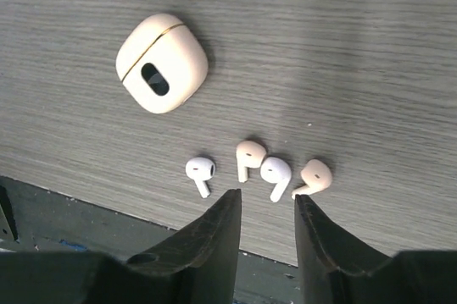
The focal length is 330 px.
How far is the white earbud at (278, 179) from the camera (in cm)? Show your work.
Real span ≈ 2.4 cm
Edges: (270, 156), (283, 192)
Span in pixels = √((283 − 270)² + (192 − 156)²) = 38 px
Distance = focal length × real span ÷ span in pixels = 330 × 2.4 ÷ 38 = 20.8 cm
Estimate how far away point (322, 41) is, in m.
0.16
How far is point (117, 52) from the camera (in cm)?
20.7
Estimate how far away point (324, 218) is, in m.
0.11
